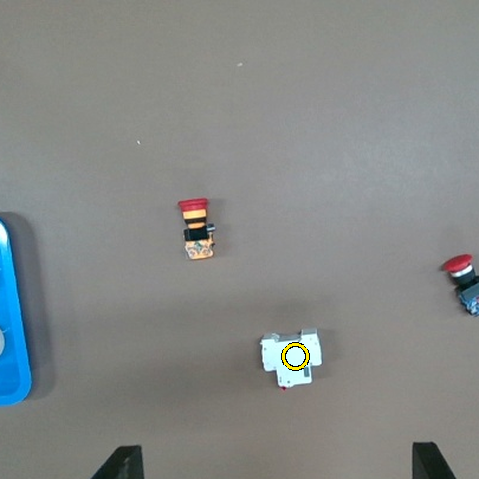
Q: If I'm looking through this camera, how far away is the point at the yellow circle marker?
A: Approx. 60.3 centimetres.
